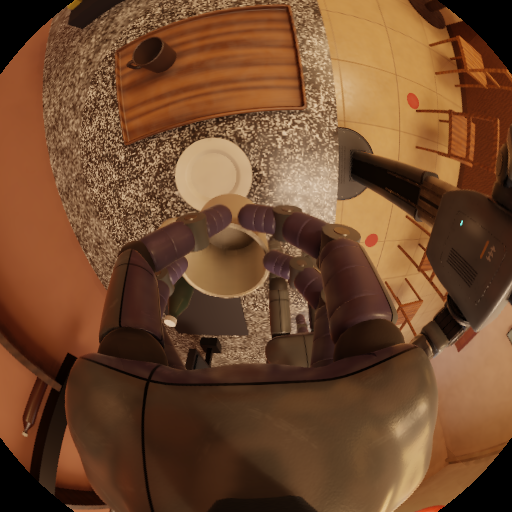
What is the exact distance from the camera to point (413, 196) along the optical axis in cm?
61.3

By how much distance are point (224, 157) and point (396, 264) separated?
100.48 inches

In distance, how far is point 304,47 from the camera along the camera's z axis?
26.2 centimetres

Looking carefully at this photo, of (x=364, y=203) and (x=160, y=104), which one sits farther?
(x=364, y=203)

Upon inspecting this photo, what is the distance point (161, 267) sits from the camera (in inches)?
3.64

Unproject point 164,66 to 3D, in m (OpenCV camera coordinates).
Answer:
(-0.235, -0.486, 0.266)

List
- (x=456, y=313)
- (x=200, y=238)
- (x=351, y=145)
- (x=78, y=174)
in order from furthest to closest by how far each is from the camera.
(x=351, y=145) → (x=78, y=174) → (x=456, y=313) → (x=200, y=238)

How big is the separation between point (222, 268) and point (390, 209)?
210.4 centimetres

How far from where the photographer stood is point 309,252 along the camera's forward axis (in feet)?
0.326

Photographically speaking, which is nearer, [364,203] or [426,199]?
[426,199]

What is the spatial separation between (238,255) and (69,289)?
932mm

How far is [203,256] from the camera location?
227mm

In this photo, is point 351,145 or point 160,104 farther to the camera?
point 351,145

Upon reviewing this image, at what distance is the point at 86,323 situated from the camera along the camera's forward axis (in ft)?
2.117

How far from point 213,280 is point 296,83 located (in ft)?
1.643

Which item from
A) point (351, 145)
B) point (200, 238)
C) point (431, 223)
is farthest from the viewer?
point (351, 145)

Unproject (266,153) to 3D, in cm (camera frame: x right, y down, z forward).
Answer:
(2.8, -27.3, 45.2)

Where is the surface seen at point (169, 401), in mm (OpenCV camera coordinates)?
(-15, 25, 23)

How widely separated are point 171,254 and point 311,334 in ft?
0.501

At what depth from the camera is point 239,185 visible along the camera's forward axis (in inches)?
19.35

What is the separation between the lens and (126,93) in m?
0.312

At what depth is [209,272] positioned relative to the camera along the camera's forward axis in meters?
0.218

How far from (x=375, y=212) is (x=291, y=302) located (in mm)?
1558
